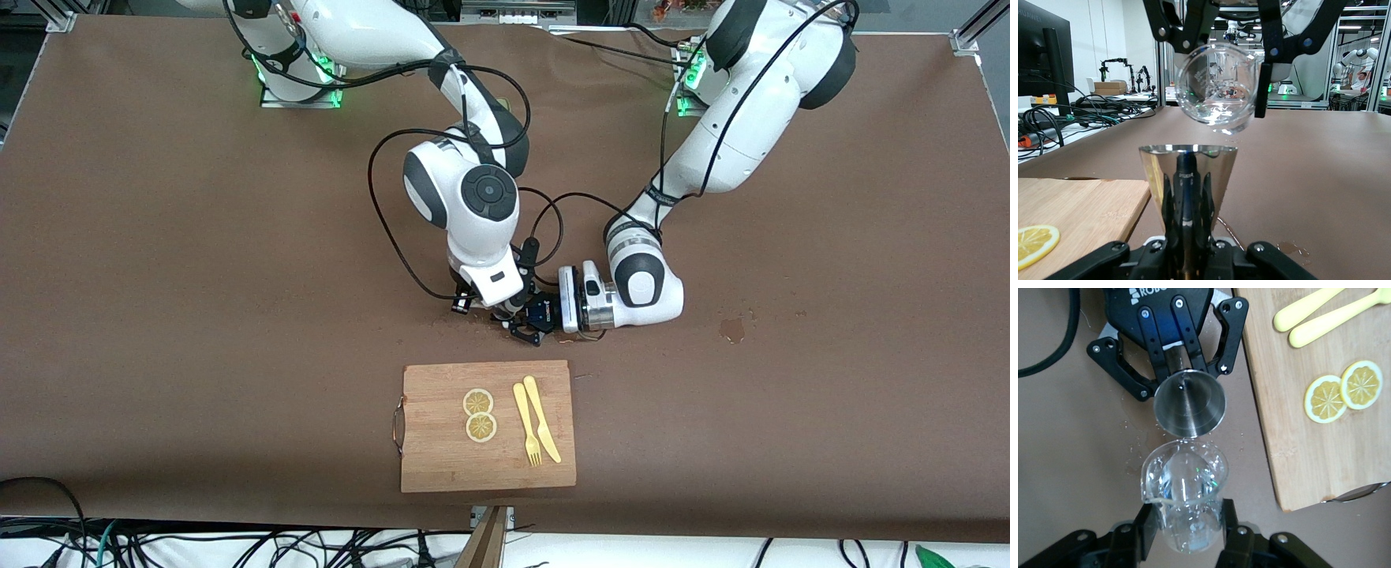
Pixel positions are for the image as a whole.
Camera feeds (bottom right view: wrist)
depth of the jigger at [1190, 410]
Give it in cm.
15.6
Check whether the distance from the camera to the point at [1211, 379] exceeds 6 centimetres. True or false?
True.
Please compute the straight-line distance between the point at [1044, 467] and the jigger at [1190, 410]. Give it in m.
0.243
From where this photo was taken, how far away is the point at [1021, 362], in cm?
25.1
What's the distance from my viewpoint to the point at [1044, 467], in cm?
28.6
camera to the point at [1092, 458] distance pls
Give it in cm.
28.9
